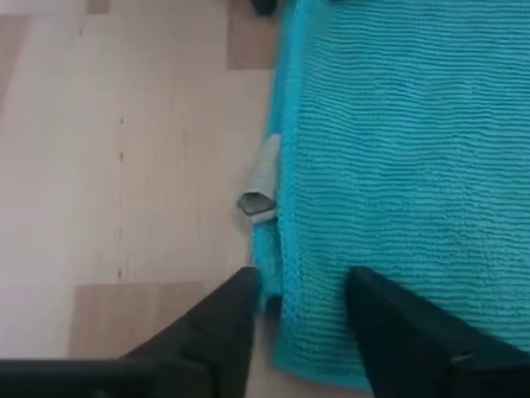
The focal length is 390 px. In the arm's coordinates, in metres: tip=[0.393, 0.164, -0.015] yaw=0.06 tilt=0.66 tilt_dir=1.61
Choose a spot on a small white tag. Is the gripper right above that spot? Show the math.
Small white tag: pixel (264, 190)
Spot straight below the gripper: (303, 280)
Offset right in the picture ≈ -0.010 m
Offset up in the picture ≈ 0.027 m
Picture right, in the arm's axes = (cos(yaw), sin(yaw)) = (cos(0.06), sin(0.06)) = (0.998, 0.060)
Picture up, in the arm's axes = (-sin(yaw), cos(yaw)) = (-0.060, 0.998)
Move = offset right · picture right + offset up · picture up = -0.010 · (0.998, 0.060) + 0.027 · (-0.060, 0.998) = (-0.012, 0.026) m
New position = tip + move = (0.393, 0.164) + (-0.012, 0.026) = (0.381, 0.190) m
Length of the move = √((-0.012)² + 0.026²) = 0.029 m
Lined up (within 0.02 m)? 0.029 ≥ 0.02, so no
